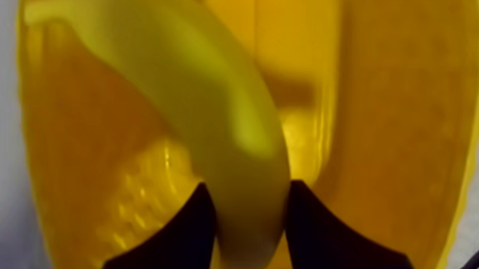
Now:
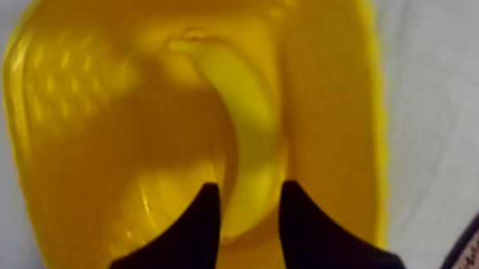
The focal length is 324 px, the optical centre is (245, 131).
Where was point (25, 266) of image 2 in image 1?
[15, 207]
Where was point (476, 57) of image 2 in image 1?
out of view
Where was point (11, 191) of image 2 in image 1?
[11, 122]
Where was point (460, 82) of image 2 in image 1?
out of view
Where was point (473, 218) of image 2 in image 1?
out of view
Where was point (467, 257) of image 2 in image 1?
out of view
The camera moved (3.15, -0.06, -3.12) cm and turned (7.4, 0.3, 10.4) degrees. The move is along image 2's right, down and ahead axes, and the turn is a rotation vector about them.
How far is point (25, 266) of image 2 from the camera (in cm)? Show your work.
In image 1: (15, 207)
Lens distortion: too large to triangulate
Depth by eye: about 26.9 cm
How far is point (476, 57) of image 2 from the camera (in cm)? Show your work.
In image 1: out of view, so can't triangulate
Depth by eye: about 24.6 cm
